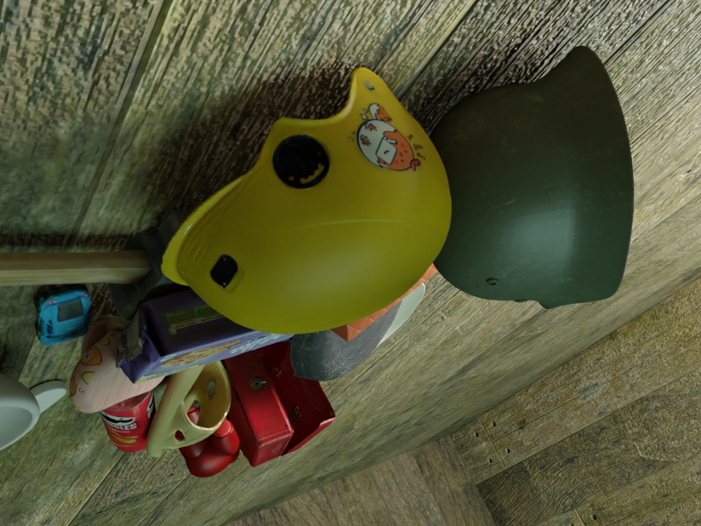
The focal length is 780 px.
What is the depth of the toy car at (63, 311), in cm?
72.6
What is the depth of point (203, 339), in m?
0.694
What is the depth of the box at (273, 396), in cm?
106.1
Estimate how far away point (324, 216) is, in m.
0.557
